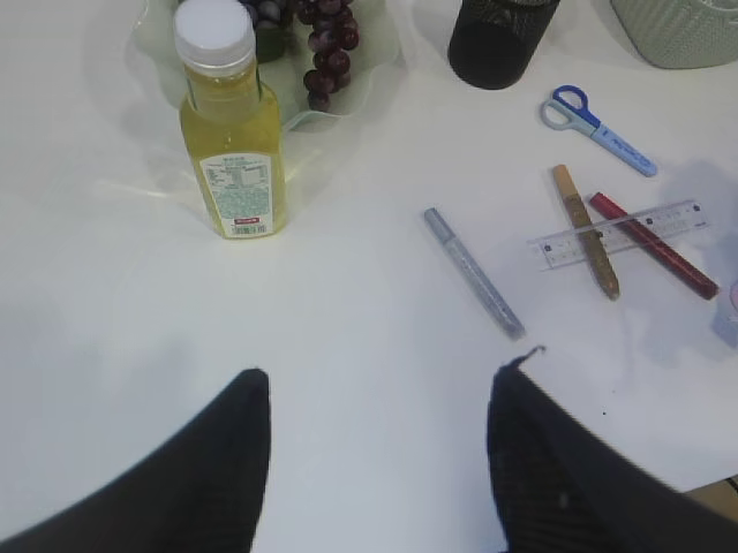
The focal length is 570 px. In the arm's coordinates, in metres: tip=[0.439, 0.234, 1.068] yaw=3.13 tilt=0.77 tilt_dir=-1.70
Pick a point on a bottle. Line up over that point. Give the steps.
Bottle: at (228, 112)
Spot straight below the gripper: (322, 469)
Error right in the picture ≈ -0.066 m
Error up in the picture ≈ 0.182 m
Picture right, in the arm's axes = (cos(yaw), sin(yaw)) = (cos(3.13), sin(3.13)) = (-1.000, 0.012)
Picture up, in the arm's axes = (-sin(yaw), cos(yaw)) = (-0.012, -1.000)
Move = error right · picture right + error up · picture up = -0.066 · (-1.000, 0.012) + 0.182 · (-0.012, -1.000) = (0.064, -0.183) m
New position = tip + move = (0.439, 0.234) + (0.064, -0.183) = (0.503, 0.051) m
Length of the move = √(0.064² + (-0.183)²) = 0.194 m
Lined up already (within 0.02 m)? 0.194 ≥ 0.02, so no
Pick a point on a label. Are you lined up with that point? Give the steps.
Label: at (236, 177)
Spot straight below the gripper: (322, 469)
Error right in the picture ≈ -0.066 m
Error up in the picture ≈ 0.170 m
Picture right, in the arm's axes = (cos(yaw), sin(yaw)) = (cos(3.13), sin(3.13)) = (-1.000, 0.012)
Picture up, in the arm's axes = (-sin(yaw), cos(yaw)) = (-0.012, -1.000)
Move = error right · picture right + error up · picture up = -0.066 · (-1.000, 0.012) + 0.170 · (-0.012, -1.000) = (0.064, -0.171) m
New position = tip + move = (0.439, 0.234) + (0.064, -0.171) = (0.503, 0.063) m
Length of the move = √(0.064² + (-0.171)²) = 0.183 m
Lined up (within 0.02 m)? 0.183 ≥ 0.02, so no
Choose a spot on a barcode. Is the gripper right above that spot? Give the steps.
Barcode: at (260, 229)
Spot straight below the gripper: (322, 469)
Error right in the picture ≈ -0.057 m
Error up in the picture ≈ 0.173 m
Picture right, in the arm's axes = (cos(yaw), sin(yaw)) = (cos(3.13), sin(3.13)) = (-1.000, 0.012)
Picture up, in the arm's axes = (-sin(yaw), cos(yaw)) = (-0.012, -1.000)
Move = error right · picture right + error up · picture up = -0.057 · (-1.000, 0.012) + 0.173 · (-0.012, -1.000) = (0.055, -0.174) m
New position = tip + move = (0.439, 0.234) + (0.055, -0.174) = (0.494, 0.060) m
Length of the move = √(0.055² + (-0.174)²) = 0.182 m
Lined up (within 0.02 m)? 0.182 ≥ 0.02, so no
